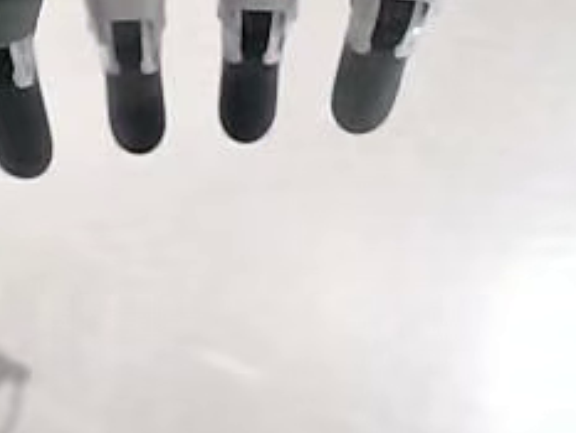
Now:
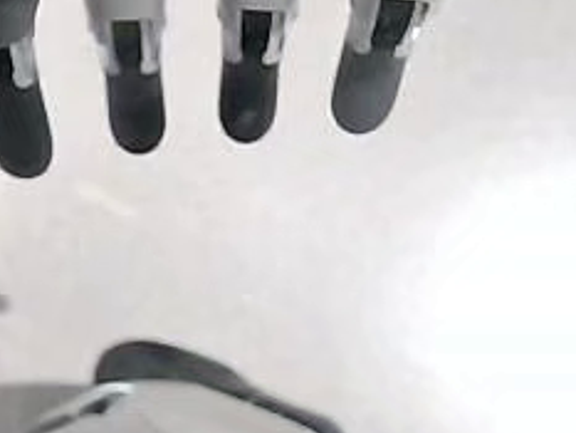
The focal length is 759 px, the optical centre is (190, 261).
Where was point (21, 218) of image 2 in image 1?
[122, 346]
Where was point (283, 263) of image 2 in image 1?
[374, 378]
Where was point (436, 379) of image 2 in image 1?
out of view
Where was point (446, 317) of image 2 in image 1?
[539, 425]
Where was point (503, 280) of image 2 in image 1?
out of view
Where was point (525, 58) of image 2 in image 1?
out of view
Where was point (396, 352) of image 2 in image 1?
out of view
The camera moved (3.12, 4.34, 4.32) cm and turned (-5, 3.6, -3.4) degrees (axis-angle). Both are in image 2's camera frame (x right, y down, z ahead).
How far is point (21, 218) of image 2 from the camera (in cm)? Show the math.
Match in image 1: (122, 346)
Lens distortion: small
Corrected for the turn = (122, 346) rotated by (5, -3.6, 3.4) degrees = (71, 274)
Parallax in y = 274 - 218 = 56 px
Pixels from centre = 274 - 261 = 13 px
Depth = (focal length * move down - pixels from centre * move ahead) / parallax = (759 * 4.34 - 13 * 4.32) / 56 = (3294.06 - 56.16) / 56 = 3237.9 / 56 = 57.8 cm
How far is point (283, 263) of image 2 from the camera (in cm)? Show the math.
Match in image 1: (374, 378)
Lens distortion: small
Corrected for the turn = (374, 378) rotated by (5, -3.6, 3.4) degrees = (318, 319)
Parallax in y = 319 - 263 = 56 px
Pixels from centre = 319 - 261 = 58 px
Depth = (focal length * move down - pixels from centre * move ahead) / parallax = (759 * 4.34 - 58 * 4.32) / 56 = (3294.06 - 250.56) / 56 = 3043.5 / 56 = 54.3 cm
